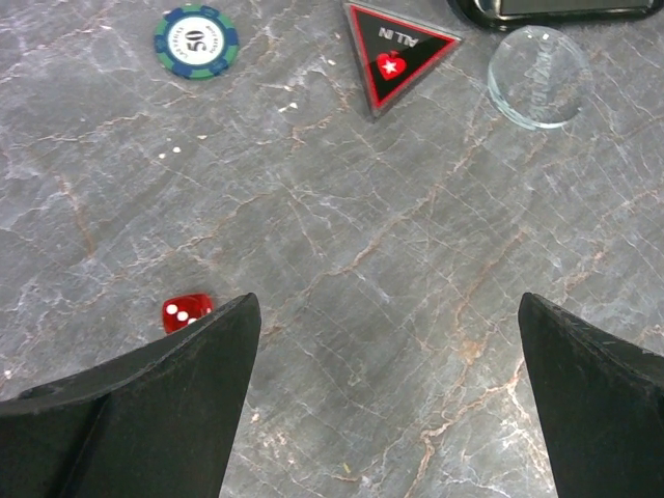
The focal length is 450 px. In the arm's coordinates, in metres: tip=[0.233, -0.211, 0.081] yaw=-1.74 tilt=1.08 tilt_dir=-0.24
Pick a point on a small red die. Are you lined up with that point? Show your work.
Small red die: at (185, 308)
Going straight down, the gripper lands at: (371, 317)
Error right in the image: about -0.081 m
Error up in the image: about 0.003 m
Image right, in the arm's axes = (cos(yaw), sin(yaw)) = (cos(-1.74), sin(-1.74)) = (-0.168, -0.986)
Image up, in the arm's axes = (-sin(yaw), cos(yaw)) = (0.986, -0.168)
Move = error right * image right + error up * image up = -0.081 * (-0.168, -0.986) + 0.003 * (0.986, -0.168) = (0.017, 0.079) m
New position = tip + move = (0.233, -0.211) + (0.017, 0.079) = (0.250, -0.132) m
Length of the move = sqrt(0.017^2 + 0.079^2) = 0.081 m
Lined up (within 0.02 m)? 0.081 >= 0.02, so no
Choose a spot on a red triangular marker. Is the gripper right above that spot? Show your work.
Red triangular marker: at (402, 47)
Going straight down, the gripper lands at: (371, 317)
Error right in the image: about 0.015 m
Error up in the image: about 0.138 m
Image right, in the arm's axes = (cos(yaw), sin(yaw)) = (cos(-1.74), sin(-1.74)) = (-0.168, -0.986)
Image up, in the arm's axes = (-sin(yaw), cos(yaw)) = (0.986, -0.168)
Move = error right * image right + error up * image up = 0.015 * (-0.168, -0.986) + 0.138 * (0.986, -0.168) = (0.134, -0.038) m
New position = tip + move = (0.233, -0.211) + (0.134, -0.038) = (0.367, -0.249) m
Length of the move = sqrt(0.134^2 + (-0.038)^2) = 0.139 m
Lined up (within 0.02 m)? 0.139 >= 0.02, so no
